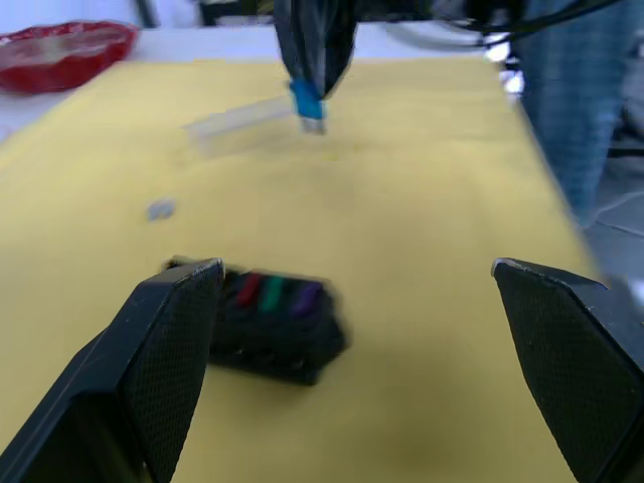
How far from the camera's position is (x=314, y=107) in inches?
6.43

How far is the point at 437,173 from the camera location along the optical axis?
0.307 meters

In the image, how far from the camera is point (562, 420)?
7.2 centimetres

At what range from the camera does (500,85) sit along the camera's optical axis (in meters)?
0.432

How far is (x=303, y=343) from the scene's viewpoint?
17.1 centimetres

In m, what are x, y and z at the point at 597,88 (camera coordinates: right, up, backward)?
(0.659, 0.366, -0.948)

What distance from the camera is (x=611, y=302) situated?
0.225 feet

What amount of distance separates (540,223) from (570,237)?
0.75 inches

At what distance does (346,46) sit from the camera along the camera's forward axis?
0.538 feet

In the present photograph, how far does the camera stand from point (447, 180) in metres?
0.300

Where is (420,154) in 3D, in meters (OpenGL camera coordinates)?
(0.080, 0.071, -0.331)

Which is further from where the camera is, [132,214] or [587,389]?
[132,214]

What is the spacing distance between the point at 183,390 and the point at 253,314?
10.5 centimetres

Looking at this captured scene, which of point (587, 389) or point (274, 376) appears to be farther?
point (274, 376)

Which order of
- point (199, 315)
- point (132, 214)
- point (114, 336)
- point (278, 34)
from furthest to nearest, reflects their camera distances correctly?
point (132, 214), point (278, 34), point (199, 315), point (114, 336)

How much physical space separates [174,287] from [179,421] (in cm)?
2.4

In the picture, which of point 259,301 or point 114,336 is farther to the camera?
point 259,301

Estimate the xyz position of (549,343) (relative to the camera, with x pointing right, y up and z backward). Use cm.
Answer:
(4.4, -2.0, -7.7)

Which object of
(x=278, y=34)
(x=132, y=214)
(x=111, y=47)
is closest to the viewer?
(x=278, y=34)

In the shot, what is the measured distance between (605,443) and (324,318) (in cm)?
12.8

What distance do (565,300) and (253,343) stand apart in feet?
0.444

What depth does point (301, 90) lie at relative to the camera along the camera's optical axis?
0.161 m
